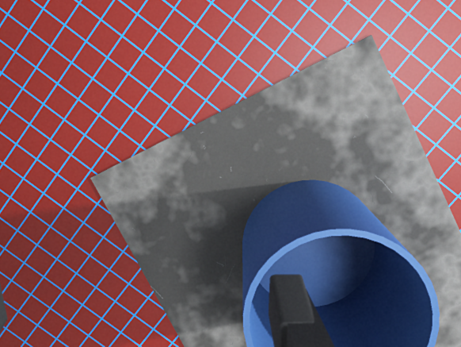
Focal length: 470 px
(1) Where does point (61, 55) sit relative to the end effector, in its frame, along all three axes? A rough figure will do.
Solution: The move that takes the tool tip to point (61, 55), in its own frame, is 76 mm left, 25 mm up and 208 mm forward.
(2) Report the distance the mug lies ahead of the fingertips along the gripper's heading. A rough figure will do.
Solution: Along where the gripper points, the separation between its tips and the mug is 163 mm.
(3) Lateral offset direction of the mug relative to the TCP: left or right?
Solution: Measured against the claw, the mug lies right.
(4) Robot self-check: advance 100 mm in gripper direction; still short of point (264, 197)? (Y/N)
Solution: Y
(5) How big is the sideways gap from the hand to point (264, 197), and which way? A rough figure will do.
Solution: For the fingers to line up with point (264, 197), the hand should shift 55 mm right.
